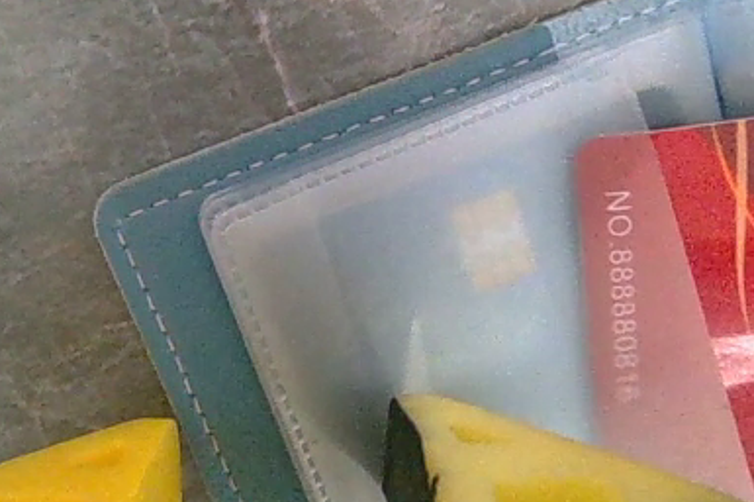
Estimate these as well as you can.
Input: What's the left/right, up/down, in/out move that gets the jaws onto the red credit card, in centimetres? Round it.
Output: right by 5 cm, up by 2 cm and forward by 1 cm
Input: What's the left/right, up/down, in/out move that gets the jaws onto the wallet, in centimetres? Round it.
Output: right by 1 cm, up by 2 cm and forward by 1 cm
